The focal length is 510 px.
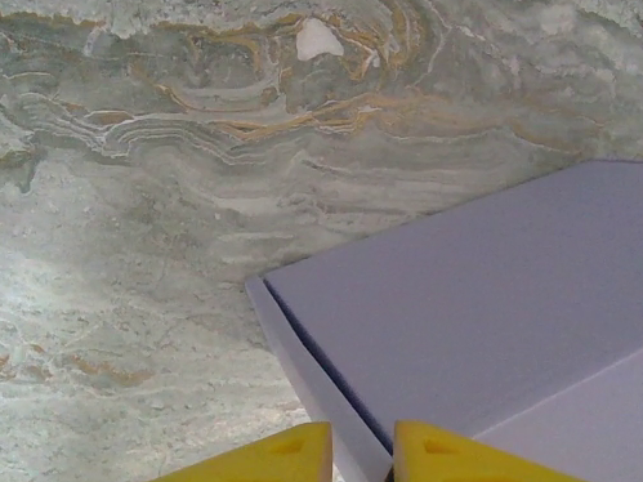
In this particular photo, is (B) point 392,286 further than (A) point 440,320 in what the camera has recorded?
Yes

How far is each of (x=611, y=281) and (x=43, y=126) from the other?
0.692 feet

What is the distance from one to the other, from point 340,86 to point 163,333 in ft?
0.442

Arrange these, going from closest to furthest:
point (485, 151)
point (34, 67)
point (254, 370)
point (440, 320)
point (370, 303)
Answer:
point (440, 320)
point (370, 303)
point (34, 67)
point (254, 370)
point (485, 151)

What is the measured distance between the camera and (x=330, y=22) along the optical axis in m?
0.230

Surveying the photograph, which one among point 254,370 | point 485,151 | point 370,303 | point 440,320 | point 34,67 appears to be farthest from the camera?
point 485,151

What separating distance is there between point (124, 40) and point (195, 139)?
0.046 metres

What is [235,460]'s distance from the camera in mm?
74

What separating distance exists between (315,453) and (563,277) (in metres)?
0.116

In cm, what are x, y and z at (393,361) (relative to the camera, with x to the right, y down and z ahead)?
(2.0, 3.3, 13.7)

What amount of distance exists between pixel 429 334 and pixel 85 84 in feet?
0.538

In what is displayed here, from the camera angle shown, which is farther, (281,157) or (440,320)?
(281,157)

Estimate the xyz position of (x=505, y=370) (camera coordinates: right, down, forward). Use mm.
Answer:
(46, 32, 121)

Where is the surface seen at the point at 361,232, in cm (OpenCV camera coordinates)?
(1.9, -0.4, 24.1)

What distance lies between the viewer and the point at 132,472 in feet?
0.724

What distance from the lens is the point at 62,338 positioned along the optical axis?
0.210 metres

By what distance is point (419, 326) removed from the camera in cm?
15.1

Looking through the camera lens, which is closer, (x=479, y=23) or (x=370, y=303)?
(x=370, y=303)

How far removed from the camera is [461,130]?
0.251 meters

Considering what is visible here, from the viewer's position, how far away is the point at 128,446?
22.0cm

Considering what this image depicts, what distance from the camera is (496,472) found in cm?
6.7

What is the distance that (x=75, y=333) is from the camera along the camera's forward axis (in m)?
0.211

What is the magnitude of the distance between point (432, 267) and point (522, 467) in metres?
0.124
